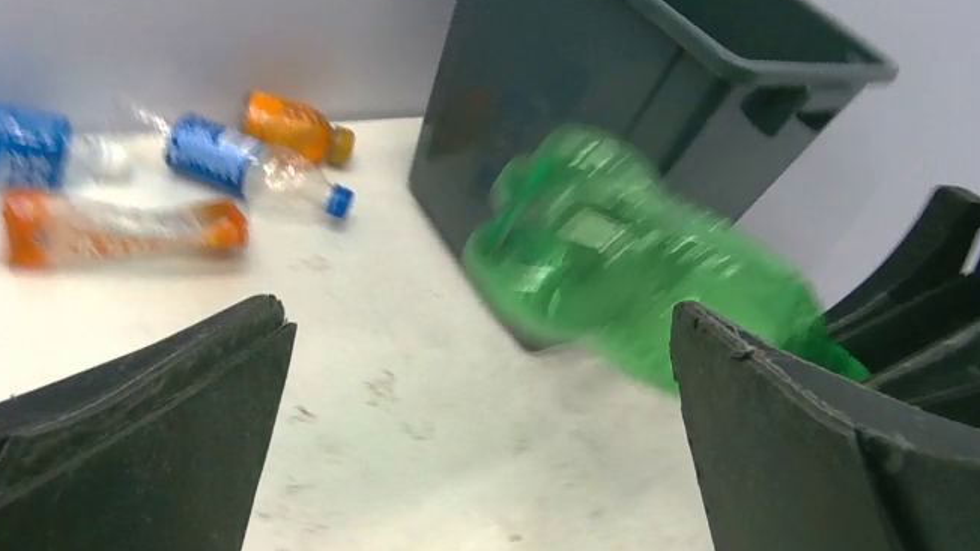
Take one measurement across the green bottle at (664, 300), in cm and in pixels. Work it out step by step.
True size ≈ 5.9 cm
Edge pixels: (617, 364), (724, 221)
Size in pixels = √((724 − 617)² + (364 − 221)²) = 179 px
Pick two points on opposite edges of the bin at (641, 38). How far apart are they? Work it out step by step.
True size ≈ 34.1 cm
Edge pixels: (442, 51), (814, 135)
Size in pixels = √((814 − 442)² + (135 − 51)²) = 381 px
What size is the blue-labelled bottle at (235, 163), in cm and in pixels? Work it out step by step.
True size ≈ 17.5 cm
Edge pixels: (168, 139), (351, 207)
Size in pixels = √((351 − 168)² + (207 − 139)²) = 195 px
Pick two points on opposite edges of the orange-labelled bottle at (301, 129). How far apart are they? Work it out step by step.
True size ≈ 11.5 cm
Edge pixels: (246, 106), (352, 150)
Size in pixels = √((352 − 246)² + (150 − 106)²) = 115 px
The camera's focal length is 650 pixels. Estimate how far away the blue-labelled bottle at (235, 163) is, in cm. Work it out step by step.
Depth = focal length × true size ÷ size in pixels = 650 × 17.5 ÷ 195 = 58.3 cm
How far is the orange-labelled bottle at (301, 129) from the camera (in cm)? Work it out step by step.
Depth = focal length × true size ÷ size in pixels = 650 × 11.5 ÷ 115 = 65.0 cm
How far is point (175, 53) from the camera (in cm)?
60.3
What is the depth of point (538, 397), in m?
0.597
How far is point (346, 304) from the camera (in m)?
0.591
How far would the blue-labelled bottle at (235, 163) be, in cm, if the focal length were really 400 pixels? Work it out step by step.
Depth = focal length × true size ÷ size in pixels = 400 × 17.5 ÷ 195 = 35.9 cm
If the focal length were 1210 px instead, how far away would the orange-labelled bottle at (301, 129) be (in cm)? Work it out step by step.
Depth = focal length × true size ÷ size in pixels = 1210 × 11.5 ÷ 115 = 121.0 cm
